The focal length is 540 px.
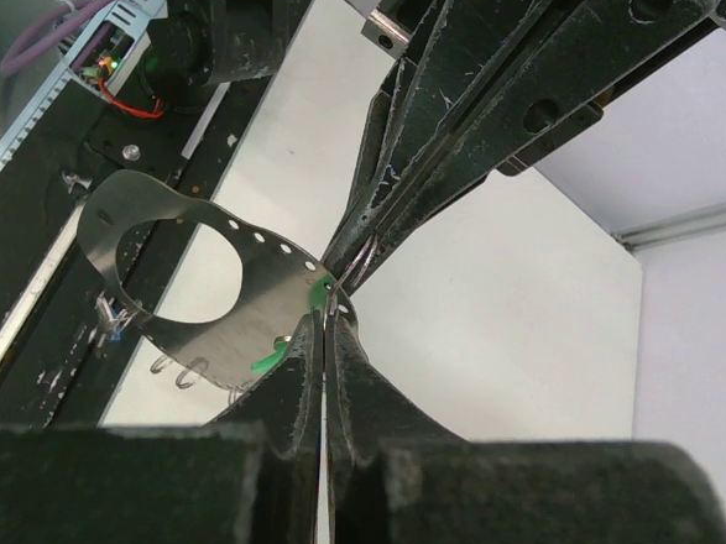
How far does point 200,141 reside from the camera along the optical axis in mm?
495

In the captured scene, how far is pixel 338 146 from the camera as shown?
23.23 inches

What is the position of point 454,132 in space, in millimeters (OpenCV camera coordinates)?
(24, -38, 145)

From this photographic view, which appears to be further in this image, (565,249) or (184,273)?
(565,249)

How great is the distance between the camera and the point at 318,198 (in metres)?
0.56

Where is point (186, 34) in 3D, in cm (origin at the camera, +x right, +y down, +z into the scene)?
(-12.4, -16.6, 36.1)

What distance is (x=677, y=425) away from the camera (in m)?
0.78

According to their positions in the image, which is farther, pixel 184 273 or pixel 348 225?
pixel 184 273

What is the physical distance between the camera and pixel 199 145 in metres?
0.49

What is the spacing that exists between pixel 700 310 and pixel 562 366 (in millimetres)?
258

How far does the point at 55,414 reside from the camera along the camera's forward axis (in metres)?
0.38

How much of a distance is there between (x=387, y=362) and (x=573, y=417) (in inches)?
12.86

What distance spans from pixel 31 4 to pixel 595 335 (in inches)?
31.52

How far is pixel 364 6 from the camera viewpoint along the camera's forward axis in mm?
706

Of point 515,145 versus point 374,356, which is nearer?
point 515,145

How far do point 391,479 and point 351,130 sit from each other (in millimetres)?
598

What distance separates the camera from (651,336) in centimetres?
87.7
